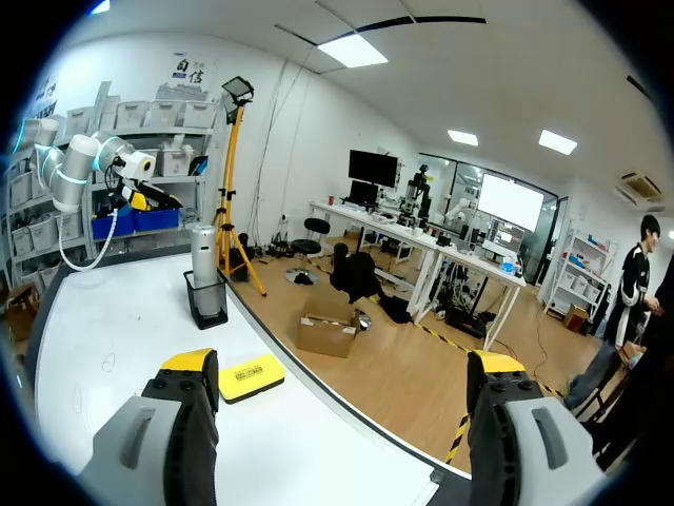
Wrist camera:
Between the eraser located at (250, 377) and the spot at pixel (297, 236), how much farther out is the latter? Roughly is fine. Write numbers in words. Answer: Three hundred one centimetres
Determine whether the spot at pixel (445, 124) is positioned at a distance of less than 700 centimetres from the camera. Answer: Yes
Compare the depth of the spot at pixel (486, 303) and the spot at pixel (441, 320). Which is farther? Answer: The spot at pixel (486, 303)
Would you say the spot at pixel (223, 197) or the spot at pixel (228, 299) is farther from the camera? Answer: The spot at pixel (223, 197)
Distance between the spot at pixel (228, 299) and the eraser located at (250, 377) please
Roughly is fine. Write numbers in words. Answer: Twenty-six centimetres
Please tell me the depth of the spot at pixel (258, 336) as seen from the camera. Roughly is fine. Write numbers in words. Answer: Forty centimetres
